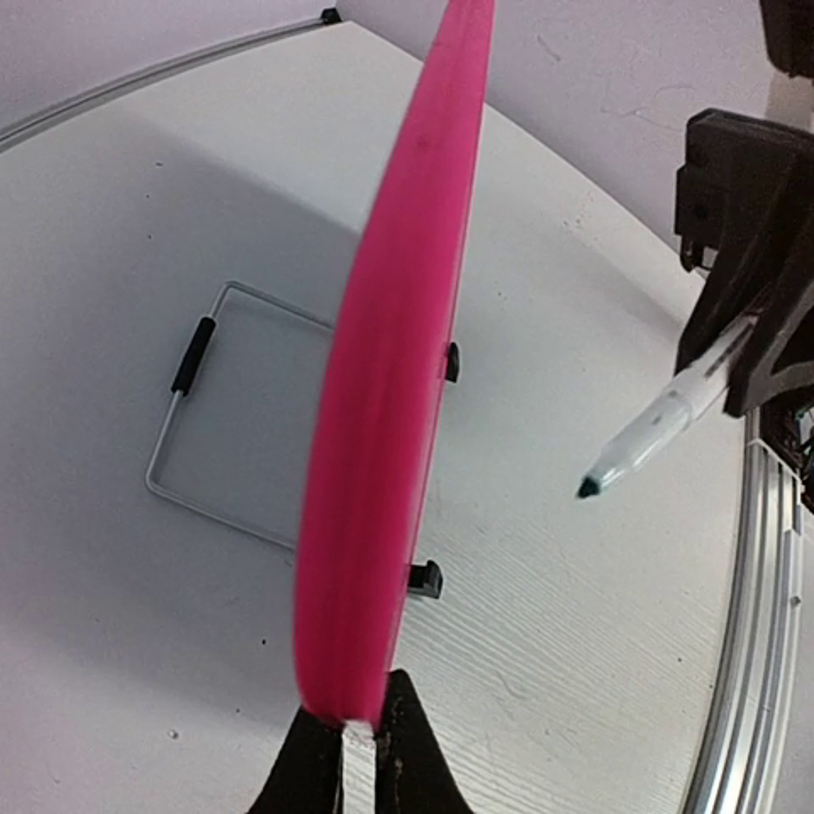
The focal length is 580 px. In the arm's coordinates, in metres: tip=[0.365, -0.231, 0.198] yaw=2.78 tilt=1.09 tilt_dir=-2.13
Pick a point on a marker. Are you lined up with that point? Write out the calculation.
Marker: pixel (697, 385)
Where the gripper would land if lowered straight down: (224, 720)
Offset right in the picture ≈ 0.060 m
Offset up in the picture ≈ 0.054 m
Picture right, in the arm's axes = (cos(yaw), sin(yaw)) = (cos(2.78), sin(2.78)) = (-0.935, 0.354)
Picture up, in the arm's axes = (-sin(yaw), cos(yaw)) = (-0.354, -0.935)
Move = offset right × picture right + offset up × picture up = 0.060 × (-0.935, 0.354) + 0.054 × (-0.354, -0.935) = (-0.075, -0.029) m
New position = tip + move = (0.365, -0.231) + (-0.075, -0.029) = (0.290, -0.260) m
Length of the move = √((-0.075)² + (-0.029)²) = 0.080 m
Lined up (within 0.02 m)? 0.080 ≥ 0.02, so no
